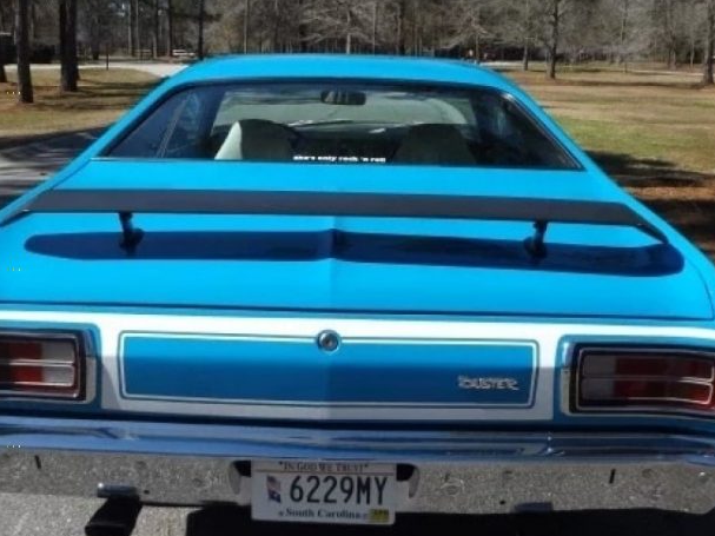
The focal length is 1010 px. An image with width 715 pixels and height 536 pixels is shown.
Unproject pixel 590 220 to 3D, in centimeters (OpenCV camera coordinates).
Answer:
(62, -12, 267)

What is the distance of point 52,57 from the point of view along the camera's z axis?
226 ft

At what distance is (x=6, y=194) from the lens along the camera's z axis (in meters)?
10.5

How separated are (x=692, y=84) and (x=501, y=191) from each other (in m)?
53.8

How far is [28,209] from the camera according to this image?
2.81m

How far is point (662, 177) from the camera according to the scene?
13.1m

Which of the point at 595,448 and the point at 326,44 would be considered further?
the point at 326,44

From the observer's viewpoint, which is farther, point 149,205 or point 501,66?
point 501,66

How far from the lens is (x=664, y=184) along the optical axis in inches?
488

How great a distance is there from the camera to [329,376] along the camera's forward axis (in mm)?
2443

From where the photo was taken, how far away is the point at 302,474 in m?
2.52

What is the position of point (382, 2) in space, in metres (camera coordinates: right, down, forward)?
(1.41, -15.19, 57.86)

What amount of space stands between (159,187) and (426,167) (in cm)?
96

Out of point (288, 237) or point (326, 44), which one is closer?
point (288, 237)

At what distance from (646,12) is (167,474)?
248 ft

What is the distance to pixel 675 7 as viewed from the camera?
69.1 meters

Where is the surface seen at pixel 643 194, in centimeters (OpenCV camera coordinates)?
(321, -82, 1138)

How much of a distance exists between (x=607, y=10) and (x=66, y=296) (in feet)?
269

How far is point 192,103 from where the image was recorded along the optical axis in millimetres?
4206

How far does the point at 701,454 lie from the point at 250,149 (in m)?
2.08

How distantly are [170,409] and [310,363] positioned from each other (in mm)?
377
